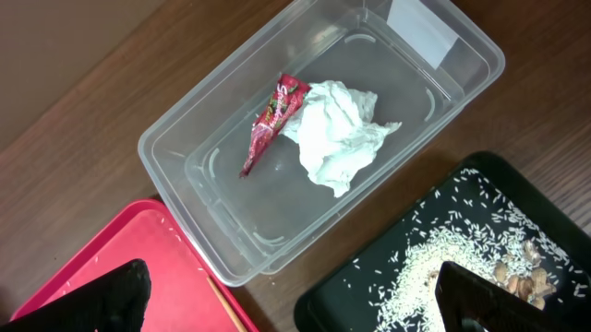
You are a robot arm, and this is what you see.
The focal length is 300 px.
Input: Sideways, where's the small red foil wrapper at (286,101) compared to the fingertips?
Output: left: 0.009 m
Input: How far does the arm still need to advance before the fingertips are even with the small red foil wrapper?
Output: roughly 0.282 m
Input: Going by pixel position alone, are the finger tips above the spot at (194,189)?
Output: no
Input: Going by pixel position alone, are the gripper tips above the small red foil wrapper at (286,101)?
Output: no
